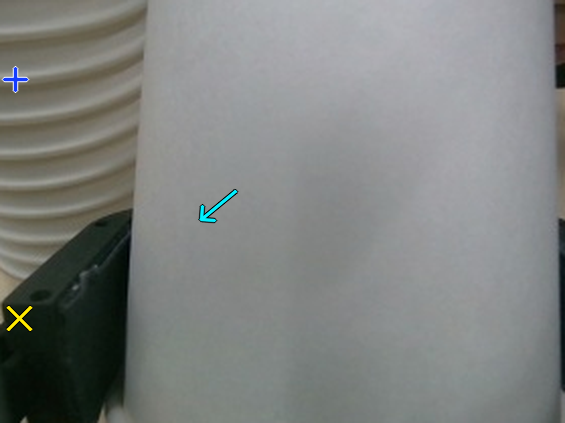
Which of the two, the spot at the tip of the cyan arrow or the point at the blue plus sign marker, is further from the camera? The farther one is the point at the blue plus sign marker.
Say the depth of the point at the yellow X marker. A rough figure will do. Somewhere near 6 cm.
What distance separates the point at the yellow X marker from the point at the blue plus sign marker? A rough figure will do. Estimated: 8 cm.
